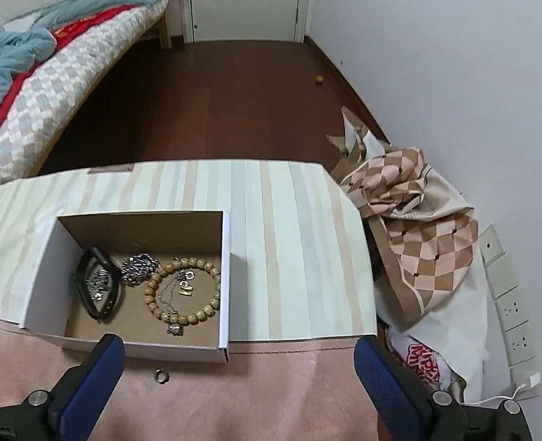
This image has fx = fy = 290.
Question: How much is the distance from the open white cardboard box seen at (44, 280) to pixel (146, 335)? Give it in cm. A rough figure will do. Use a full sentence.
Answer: The segment joining the open white cardboard box seen at (44, 280) and pixel (146, 335) has a length of 11 centimeters.

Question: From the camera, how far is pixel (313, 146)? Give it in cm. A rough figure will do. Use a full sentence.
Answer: Measured from the camera, pixel (313, 146) is 115 centimeters away.

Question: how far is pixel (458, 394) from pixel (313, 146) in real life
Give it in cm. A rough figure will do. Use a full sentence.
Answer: In the real scene, pixel (313, 146) and pixel (458, 394) are separated by 101 centimeters, point to point.

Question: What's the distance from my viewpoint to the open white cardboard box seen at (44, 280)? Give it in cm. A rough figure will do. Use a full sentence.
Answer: The camera sees the open white cardboard box seen at (44, 280) at a depth of 20 centimeters.

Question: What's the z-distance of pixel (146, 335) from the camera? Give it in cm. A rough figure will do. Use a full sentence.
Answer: The range from the camera to pixel (146, 335) is 24 centimeters.

